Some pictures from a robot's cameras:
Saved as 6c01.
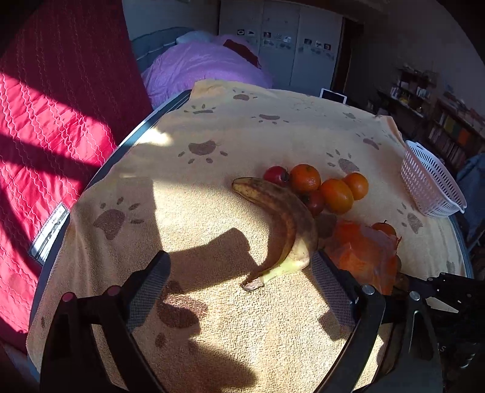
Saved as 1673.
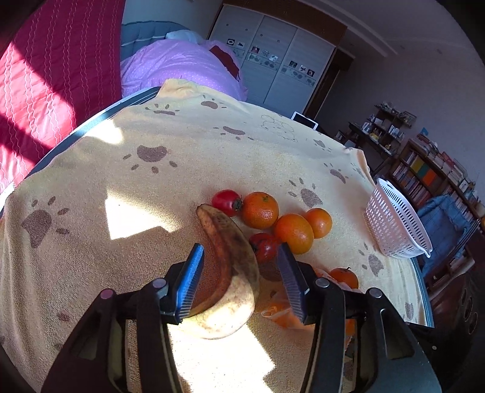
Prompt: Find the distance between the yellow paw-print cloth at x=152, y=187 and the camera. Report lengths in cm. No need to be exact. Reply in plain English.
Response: It's about 18 centimetres away.

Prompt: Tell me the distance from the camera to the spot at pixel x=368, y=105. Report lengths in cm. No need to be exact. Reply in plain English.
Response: That's 272 centimetres.

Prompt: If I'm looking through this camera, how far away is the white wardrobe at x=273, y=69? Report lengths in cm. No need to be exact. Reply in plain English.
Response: The white wardrobe at x=273, y=69 sits about 296 centimetres away.

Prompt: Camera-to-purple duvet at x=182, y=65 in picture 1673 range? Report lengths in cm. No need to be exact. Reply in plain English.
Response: 85 centimetres or so.

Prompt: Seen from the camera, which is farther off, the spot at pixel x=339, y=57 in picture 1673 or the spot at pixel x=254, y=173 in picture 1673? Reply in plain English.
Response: The spot at pixel x=339, y=57 in picture 1673 is farther.

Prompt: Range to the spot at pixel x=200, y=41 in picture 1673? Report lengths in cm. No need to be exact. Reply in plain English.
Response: About 151 centimetres.

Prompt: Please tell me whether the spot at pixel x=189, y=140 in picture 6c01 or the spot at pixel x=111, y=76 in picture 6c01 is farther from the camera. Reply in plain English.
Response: It's the spot at pixel x=111, y=76 in picture 6c01.

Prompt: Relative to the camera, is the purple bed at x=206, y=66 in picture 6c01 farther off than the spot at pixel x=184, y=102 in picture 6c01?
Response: yes

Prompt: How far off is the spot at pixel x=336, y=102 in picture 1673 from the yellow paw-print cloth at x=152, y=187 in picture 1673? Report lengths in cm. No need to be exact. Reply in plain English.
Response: About 524 centimetres apart.

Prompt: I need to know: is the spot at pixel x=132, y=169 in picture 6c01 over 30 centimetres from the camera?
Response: no

